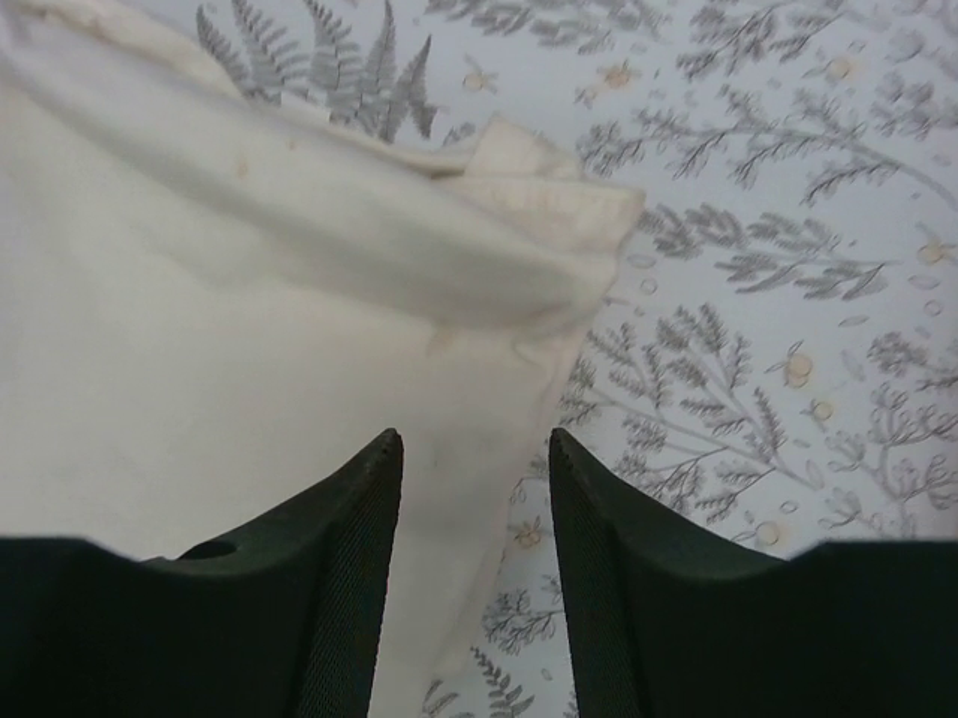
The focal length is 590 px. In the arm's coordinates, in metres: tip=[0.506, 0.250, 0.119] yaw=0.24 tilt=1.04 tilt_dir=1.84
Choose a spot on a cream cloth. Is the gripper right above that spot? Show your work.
Cream cloth: pixel (244, 287)
Spot straight below the gripper: (488, 449)
Error right in the picture ≈ -0.094 m
Error up in the picture ≈ 0.061 m
Picture right, in the arm's axes = (cos(yaw), sin(yaw)) = (cos(0.24), sin(0.24)) = (0.971, 0.238)
Picture up, in the arm's axes = (-sin(yaw), cos(yaw)) = (-0.238, 0.971)
Move = error right × picture right + error up × picture up = -0.094 × (0.971, 0.238) + 0.061 × (-0.238, 0.971) = (-0.106, 0.037) m
New position = tip + move = (0.506, 0.250) + (-0.106, 0.037) = (0.400, 0.287) m
Length of the move = √((-0.106)² + 0.037²) = 0.112 m
Lined up (within 0.02 m)? 0.112 ≥ 0.02, so no
